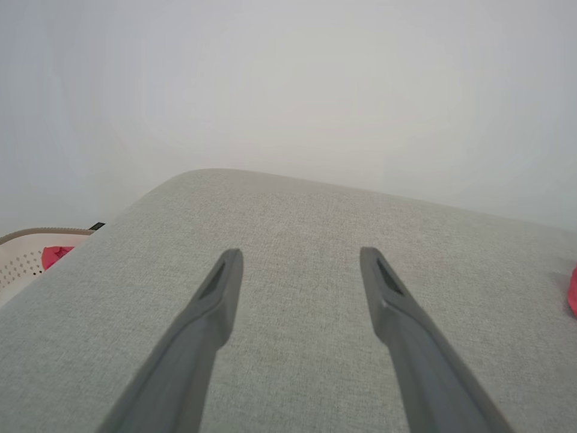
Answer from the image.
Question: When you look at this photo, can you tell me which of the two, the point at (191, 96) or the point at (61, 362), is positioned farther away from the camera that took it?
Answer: The point at (191, 96)

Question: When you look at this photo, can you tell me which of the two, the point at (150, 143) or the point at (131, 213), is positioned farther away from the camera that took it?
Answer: The point at (150, 143)

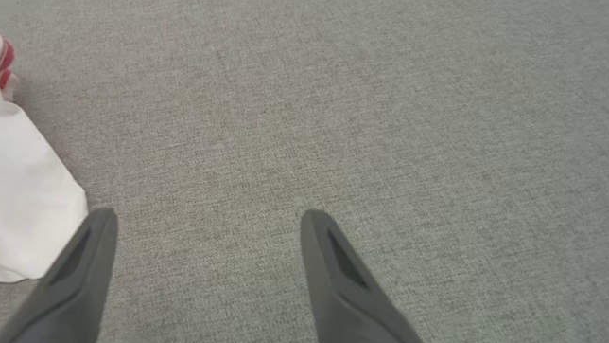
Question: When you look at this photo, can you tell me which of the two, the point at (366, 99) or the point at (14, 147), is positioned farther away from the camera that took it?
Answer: The point at (366, 99)

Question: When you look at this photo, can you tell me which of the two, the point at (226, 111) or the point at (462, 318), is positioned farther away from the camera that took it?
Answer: The point at (226, 111)

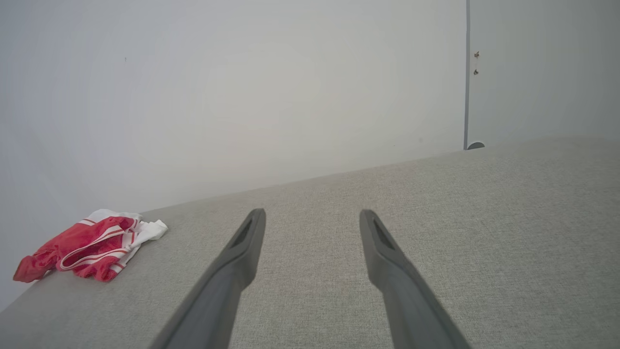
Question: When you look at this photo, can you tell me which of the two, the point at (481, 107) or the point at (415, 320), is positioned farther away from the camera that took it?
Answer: The point at (481, 107)

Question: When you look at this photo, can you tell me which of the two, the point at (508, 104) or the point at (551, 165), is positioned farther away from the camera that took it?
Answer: The point at (508, 104)

